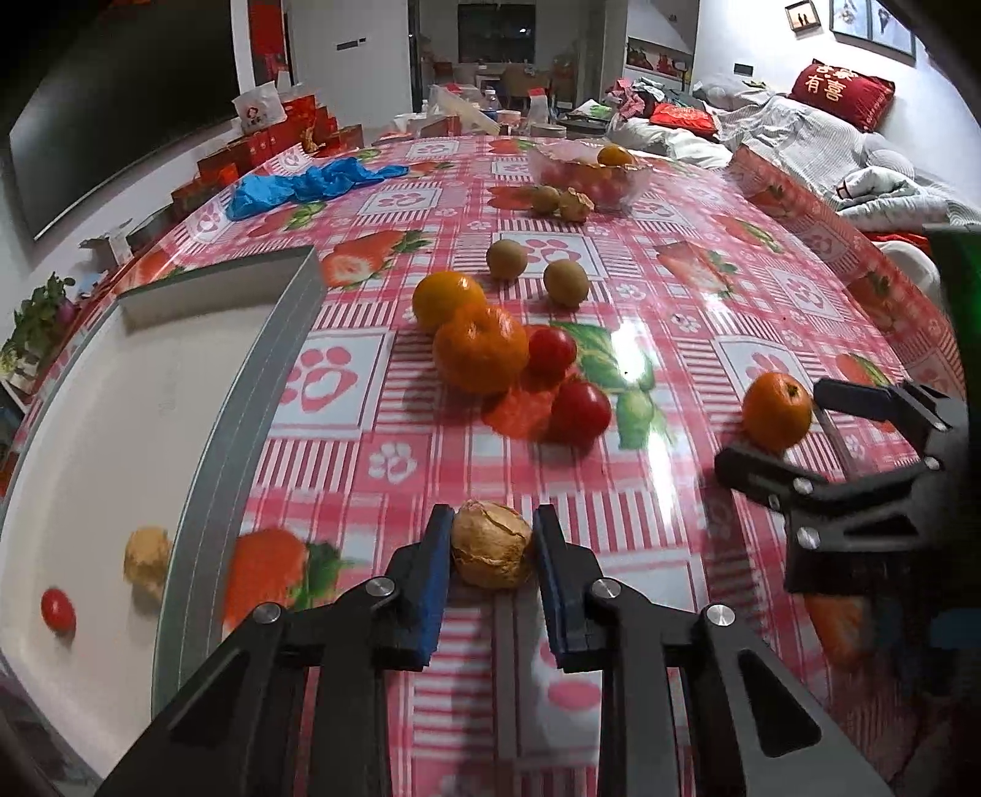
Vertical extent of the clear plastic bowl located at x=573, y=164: 4.8 centimetres.
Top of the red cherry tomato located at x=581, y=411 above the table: 2.0 centimetres.
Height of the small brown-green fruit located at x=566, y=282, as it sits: 2.2 centimetres.
